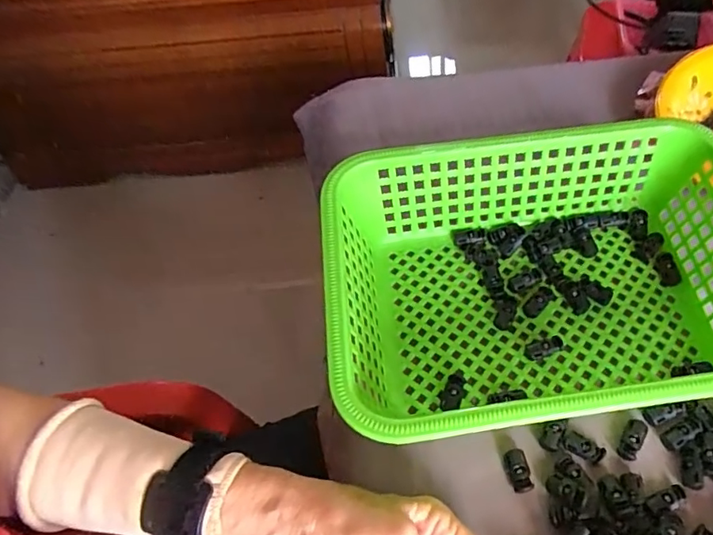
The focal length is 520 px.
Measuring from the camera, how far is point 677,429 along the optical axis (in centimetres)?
31.8

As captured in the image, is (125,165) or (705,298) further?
(125,165)

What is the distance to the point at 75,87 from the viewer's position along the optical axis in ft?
3.43

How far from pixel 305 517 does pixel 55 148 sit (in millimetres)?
1106

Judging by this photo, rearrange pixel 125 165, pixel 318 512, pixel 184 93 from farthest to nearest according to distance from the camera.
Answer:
pixel 125 165 → pixel 184 93 → pixel 318 512

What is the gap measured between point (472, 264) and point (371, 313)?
98 mm

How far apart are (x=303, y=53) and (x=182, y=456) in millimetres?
834

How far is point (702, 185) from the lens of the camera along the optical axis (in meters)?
0.37

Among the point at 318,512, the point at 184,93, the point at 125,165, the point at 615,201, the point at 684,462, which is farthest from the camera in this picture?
the point at 125,165

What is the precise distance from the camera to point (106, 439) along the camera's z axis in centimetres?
30.9

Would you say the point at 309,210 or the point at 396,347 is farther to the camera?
the point at 309,210

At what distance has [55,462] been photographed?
0.30m

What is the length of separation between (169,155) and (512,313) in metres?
0.98

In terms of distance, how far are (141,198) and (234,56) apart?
1.480ft

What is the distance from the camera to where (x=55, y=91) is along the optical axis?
3.452ft

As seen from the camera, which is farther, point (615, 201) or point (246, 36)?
point (246, 36)

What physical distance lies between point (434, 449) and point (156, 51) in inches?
33.92

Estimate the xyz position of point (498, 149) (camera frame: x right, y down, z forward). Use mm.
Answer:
(108, -88, 389)

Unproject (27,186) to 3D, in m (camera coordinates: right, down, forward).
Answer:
(-0.672, -0.159, 1.219)

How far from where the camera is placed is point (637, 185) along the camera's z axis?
41.0cm

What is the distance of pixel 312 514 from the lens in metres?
0.27

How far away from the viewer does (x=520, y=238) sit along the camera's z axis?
41.4 centimetres

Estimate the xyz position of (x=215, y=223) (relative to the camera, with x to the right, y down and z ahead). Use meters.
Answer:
(-0.327, -0.097, 1.322)
